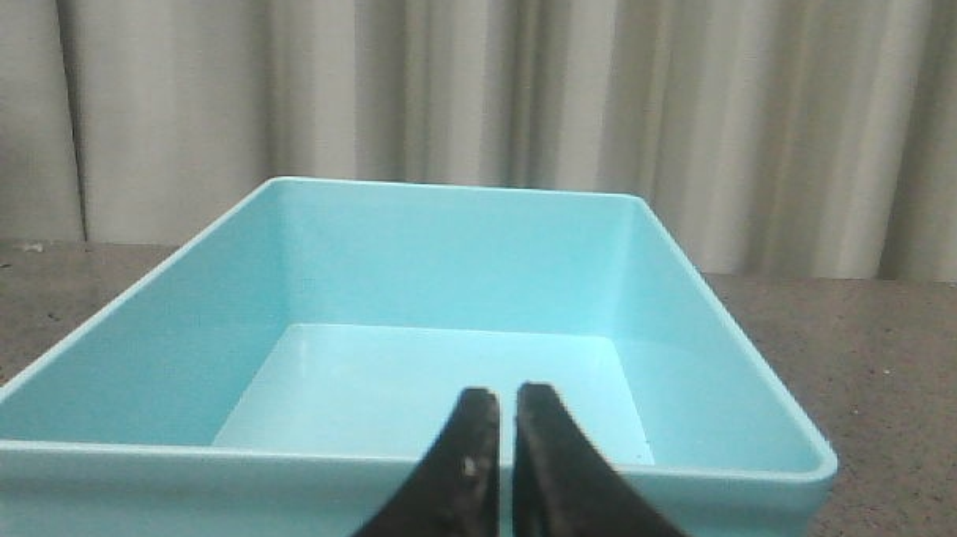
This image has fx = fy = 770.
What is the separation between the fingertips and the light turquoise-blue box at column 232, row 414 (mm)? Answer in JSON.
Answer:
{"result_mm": 326}
